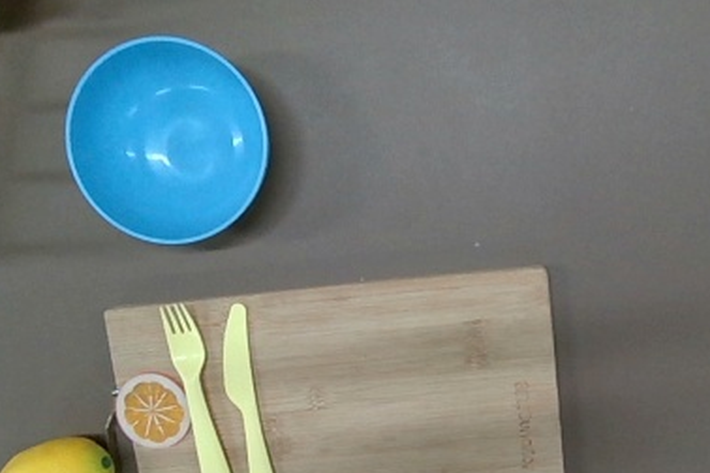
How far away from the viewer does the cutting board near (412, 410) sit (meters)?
0.547 m
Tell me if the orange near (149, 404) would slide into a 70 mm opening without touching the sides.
yes
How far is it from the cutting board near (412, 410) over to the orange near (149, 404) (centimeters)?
19.7 cm
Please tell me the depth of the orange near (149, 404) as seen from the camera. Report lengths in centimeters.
54.4 cm
